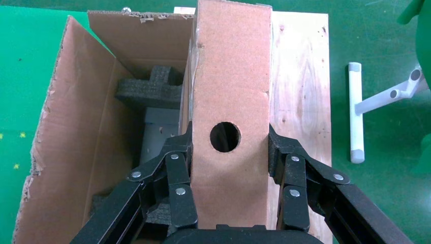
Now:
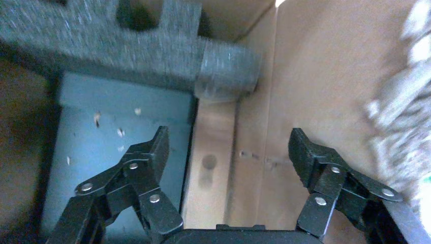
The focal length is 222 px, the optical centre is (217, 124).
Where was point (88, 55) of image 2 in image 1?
[157, 97]
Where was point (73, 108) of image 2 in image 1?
[150, 124]
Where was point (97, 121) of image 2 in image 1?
[161, 130]
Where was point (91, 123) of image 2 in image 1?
[158, 131]
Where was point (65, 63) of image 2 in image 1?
[148, 102]
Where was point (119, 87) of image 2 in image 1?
[171, 111]
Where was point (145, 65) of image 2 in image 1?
[180, 99]
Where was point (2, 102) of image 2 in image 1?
[123, 123]
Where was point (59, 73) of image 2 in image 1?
[144, 108]
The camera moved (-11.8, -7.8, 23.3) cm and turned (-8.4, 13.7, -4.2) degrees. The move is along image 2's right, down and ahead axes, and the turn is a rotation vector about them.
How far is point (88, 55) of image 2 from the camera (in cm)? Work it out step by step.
In image 1: (157, 97)
Lens distortion: small
With the camera's turn undone = (157, 97) rotated by (8.4, -13.7, 4.2) degrees = (95, 51)
Shift in x = 95 - 88 = 7 px, too small to triangulate
Estimated depth ≈ 20.4 cm
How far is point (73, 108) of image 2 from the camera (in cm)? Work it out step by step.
In image 1: (150, 124)
Lens distortion: small
With the camera's turn undone = (150, 124) rotated by (8.4, -13.7, 4.2) degrees = (86, 82)
Shift in y = 82 - 108 = -26 px
Pixels from centre = 82 - 124 = -42 px
Depth = (focal length × move down - pixels from centre × move ahead) / shift = (222 × (-7.8) - (-42) × 23.3) / (-26) = (-1731.6 - (-978.6)) / (-26) = -753 / (-26) = 29.0 cm
